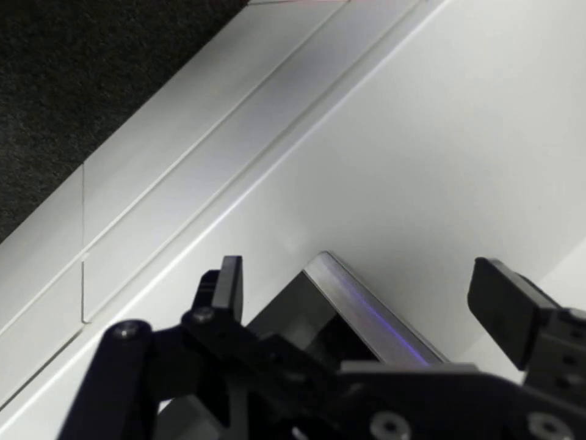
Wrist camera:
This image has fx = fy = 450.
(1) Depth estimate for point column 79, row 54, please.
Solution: 1.109 m
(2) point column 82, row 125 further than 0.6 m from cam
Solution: Yes
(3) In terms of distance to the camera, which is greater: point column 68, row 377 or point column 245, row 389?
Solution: Point column 68, row 377
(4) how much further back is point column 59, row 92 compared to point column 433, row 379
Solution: 1.025 m
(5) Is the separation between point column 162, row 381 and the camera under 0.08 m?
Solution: No
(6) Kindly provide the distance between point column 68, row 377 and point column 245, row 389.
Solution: 0.504 m
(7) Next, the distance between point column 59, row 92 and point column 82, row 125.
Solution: 0.096 m
